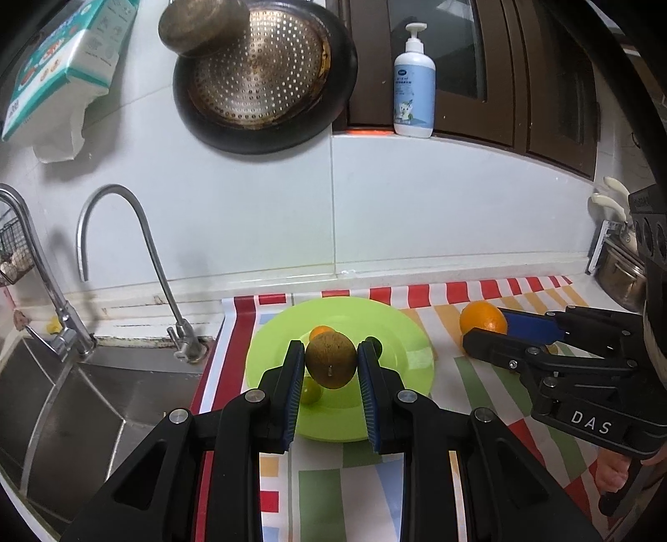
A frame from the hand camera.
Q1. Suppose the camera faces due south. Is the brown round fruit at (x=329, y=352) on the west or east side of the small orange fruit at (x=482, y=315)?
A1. East.

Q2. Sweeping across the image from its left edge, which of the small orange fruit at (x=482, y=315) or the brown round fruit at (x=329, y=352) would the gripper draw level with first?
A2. The brown round fruit.

